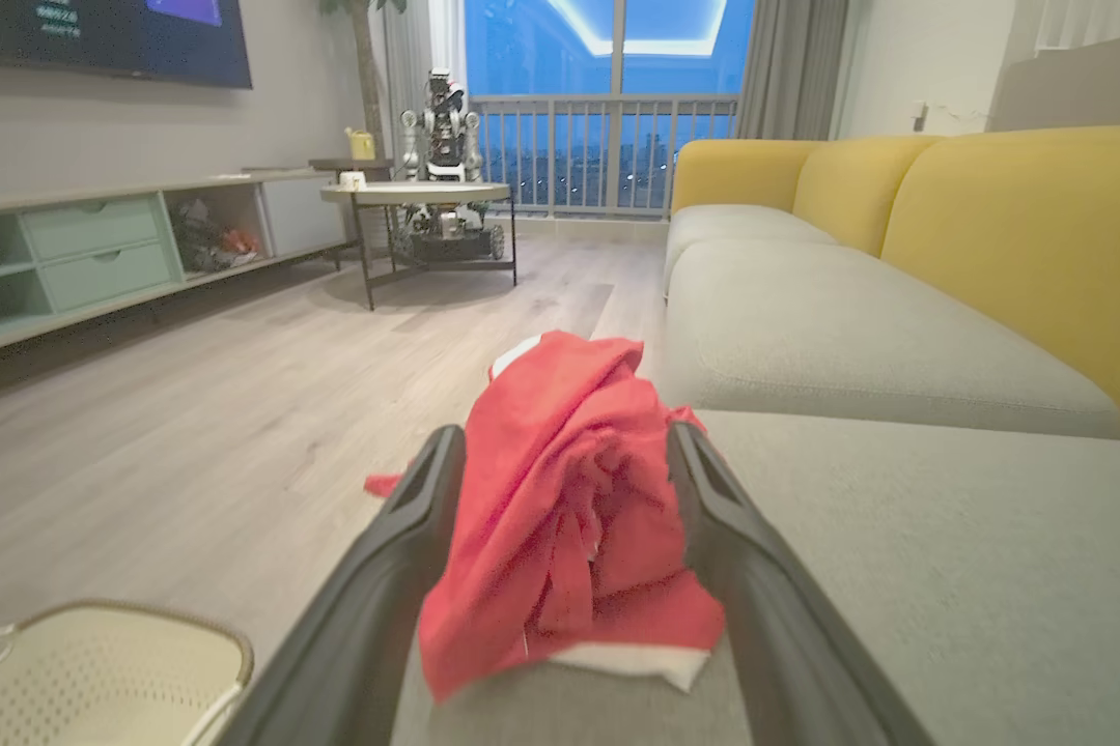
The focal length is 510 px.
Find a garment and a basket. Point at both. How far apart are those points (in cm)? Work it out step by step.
Garment: pixel (572, 518), depth ~ 24.4 cm
Basket: pixel (76, 673), depth ~ 58.5 cm
Gap in the image plane ~ 67.2 cm
Depth gap = 58.5 - 24.4 = 34.1 cm
Distance = sqrt(gap in the image plane**2 + depth gap**2) = sqrt(67.2**2 + 34.1**2) = 75.4 cm
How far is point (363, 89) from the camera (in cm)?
274.6
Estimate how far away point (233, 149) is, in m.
2.18
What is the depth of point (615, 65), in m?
3.15
